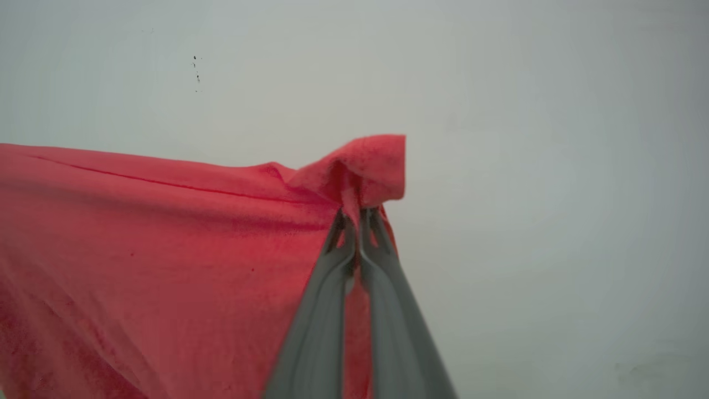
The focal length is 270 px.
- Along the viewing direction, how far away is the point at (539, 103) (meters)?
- About 0.348 meters.
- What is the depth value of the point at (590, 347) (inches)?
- 14.9 inches from the camera.
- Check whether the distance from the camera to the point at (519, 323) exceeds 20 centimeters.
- yes
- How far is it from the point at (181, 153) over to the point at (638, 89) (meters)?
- Just about 0.654 meters.
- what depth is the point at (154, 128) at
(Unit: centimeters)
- Approximately 41.7 centimeters.
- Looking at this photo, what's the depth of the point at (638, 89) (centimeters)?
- I'd estimate 33.2 centimeters.
